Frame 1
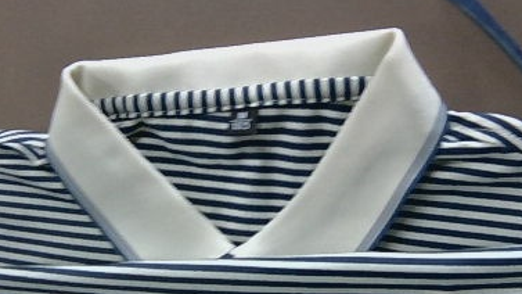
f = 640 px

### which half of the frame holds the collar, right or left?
Right

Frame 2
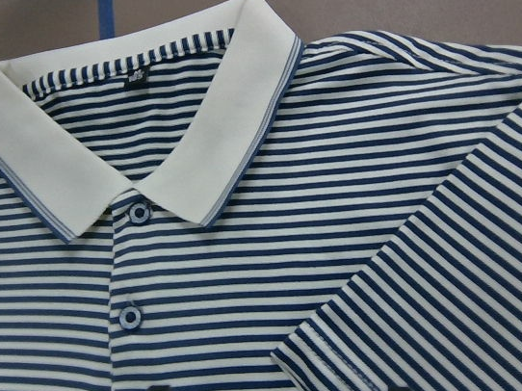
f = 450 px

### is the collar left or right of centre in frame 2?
Left

